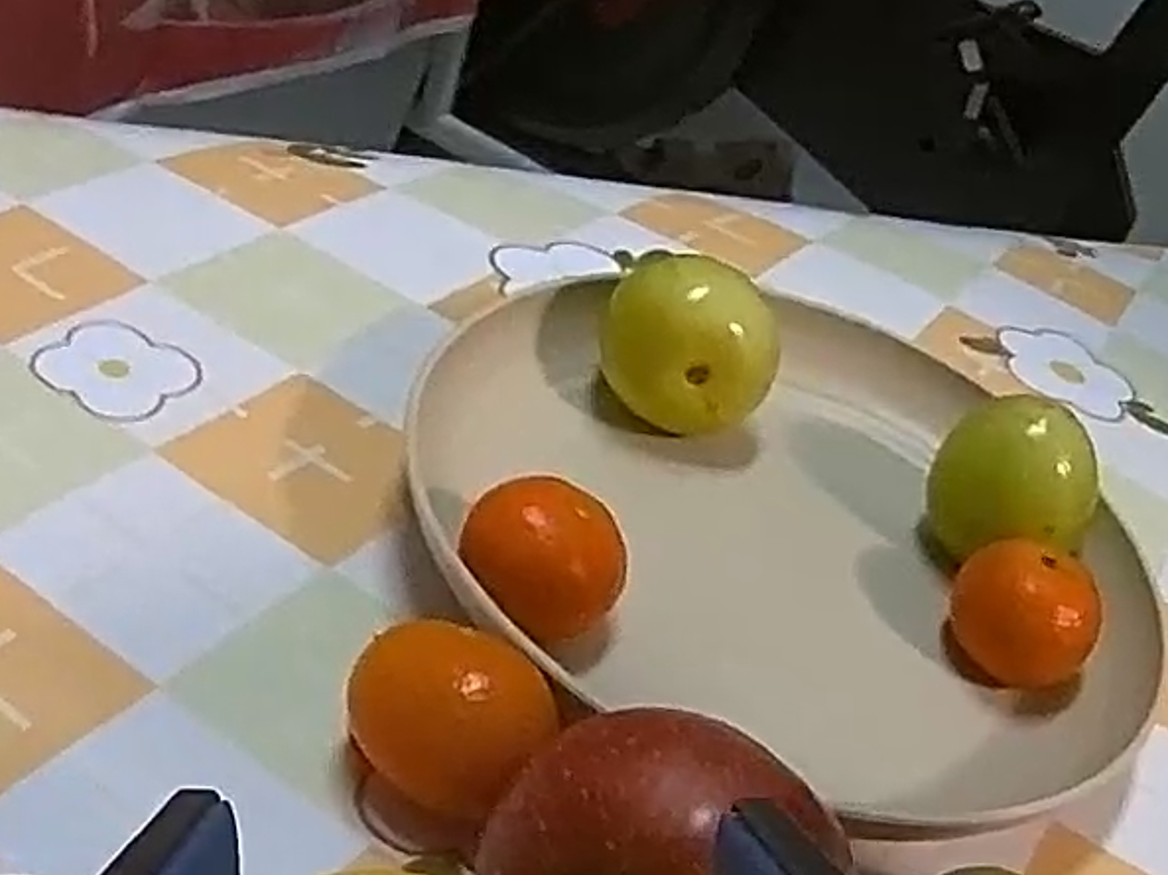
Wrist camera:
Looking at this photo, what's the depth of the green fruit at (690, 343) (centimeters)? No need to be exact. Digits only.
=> 38
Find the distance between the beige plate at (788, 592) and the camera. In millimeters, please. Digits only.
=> 357
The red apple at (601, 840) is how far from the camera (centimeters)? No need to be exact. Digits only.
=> 22
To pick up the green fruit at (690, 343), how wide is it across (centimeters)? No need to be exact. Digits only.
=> 5
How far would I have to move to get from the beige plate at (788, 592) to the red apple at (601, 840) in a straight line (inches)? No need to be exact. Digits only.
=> 6
